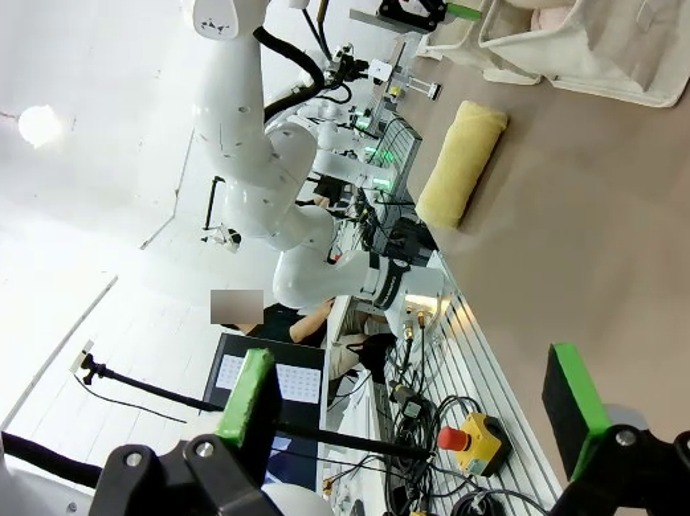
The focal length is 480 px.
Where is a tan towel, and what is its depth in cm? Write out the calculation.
Position in the image: (473, 135)
Endpoints: (430, 223), (487, 107)
Span in the image = √((487 - 430)² + (223 - 107)²) = 129 px
Real span ≈ 20.9 cm
Depth = focal length × real span / span in the image = 480 × 20.9 / 129 = 77.8 cm
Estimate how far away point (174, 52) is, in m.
3.98
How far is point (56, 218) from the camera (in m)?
4.03
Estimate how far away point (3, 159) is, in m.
3.69
